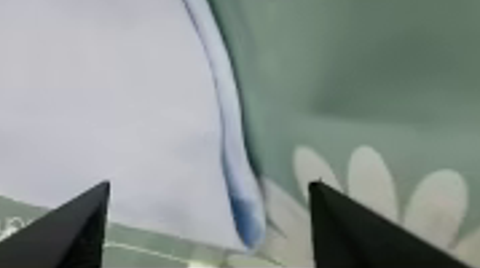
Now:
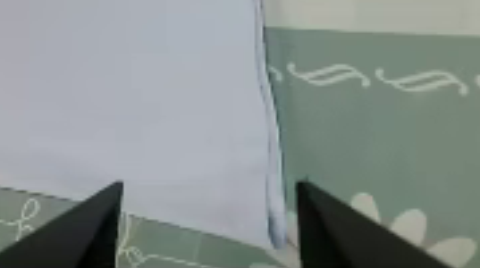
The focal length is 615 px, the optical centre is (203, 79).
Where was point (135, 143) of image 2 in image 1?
[60, 94]
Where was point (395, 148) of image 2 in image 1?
[406, 71]
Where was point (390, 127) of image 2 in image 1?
[394, 36]
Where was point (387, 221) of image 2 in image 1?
[404, 193]
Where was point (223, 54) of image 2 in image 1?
out of view
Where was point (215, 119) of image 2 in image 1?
[148, 50]
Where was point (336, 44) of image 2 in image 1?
out of view
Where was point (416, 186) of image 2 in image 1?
[445, 131]
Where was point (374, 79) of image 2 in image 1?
out of view
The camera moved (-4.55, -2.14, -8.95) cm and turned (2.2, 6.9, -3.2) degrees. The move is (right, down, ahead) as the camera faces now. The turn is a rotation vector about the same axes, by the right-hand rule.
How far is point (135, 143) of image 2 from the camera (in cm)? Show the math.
Match in image 1: (60, 94)
Lens distortion: small
Without the rotation = (60, 94) rotated by (-2.2, -6.9, 3.2) degrees = (-22, 108)
Disparity in x = -22 - 135 = -157 px
Pixels from centre = -22 - 203 = -225 px
Depth = (focal length * move right - pixels from centre * move ahead) / disparity = (615 * (-4.55) - (-225) * (-8.95)) / (-157) = (-2798.25 - 2013.75) / (-157) = -4812 / (-157) = 30.6 cm
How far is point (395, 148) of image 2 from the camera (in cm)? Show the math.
Match in image 1: (406, 71)
Lens distortion: small
Without the rotation = (406, 71) rotated by (-2.2, -6.9, 3.2) degrees = (326, 103)
Disparity in x = 326 - 395 = -69 px
Pixels from centre = 326 - 203 = 123 px
Depth = (focal length * move right - pixels from centre * move ahead) / disparity = (615 * (-4.55) - 123 * (-8.95)) / (-69) = (-2798.25 - (-1100.85)) / (-69) = -1697.4 / (-69) = 24.6 cm
